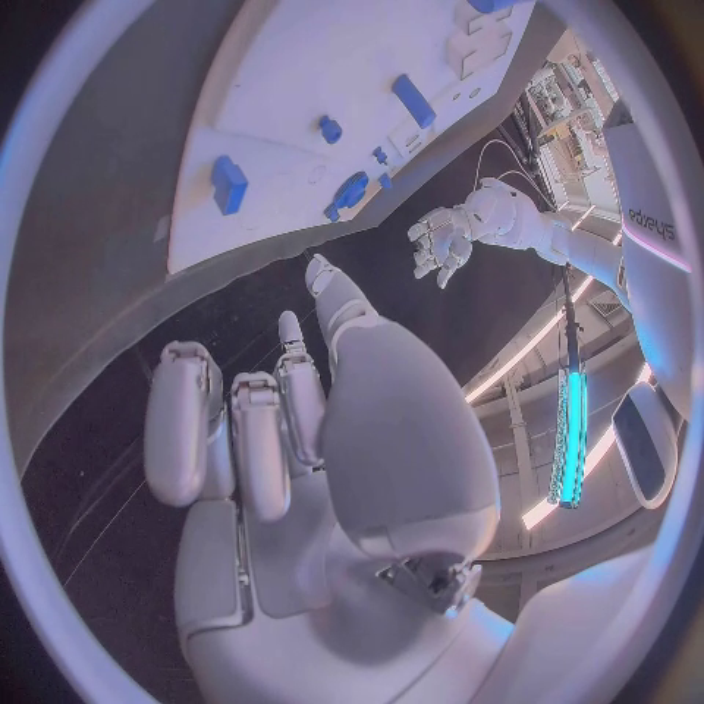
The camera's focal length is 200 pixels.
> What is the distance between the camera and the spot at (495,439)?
Roughly 2.21m.
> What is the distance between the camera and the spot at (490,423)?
Roughly 2.34m.
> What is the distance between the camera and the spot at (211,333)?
Roughly 0.59m.
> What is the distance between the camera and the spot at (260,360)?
Roughly 0.71m.
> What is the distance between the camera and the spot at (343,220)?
Roughly 0.41m.
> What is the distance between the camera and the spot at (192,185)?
Roughly 0.08m.
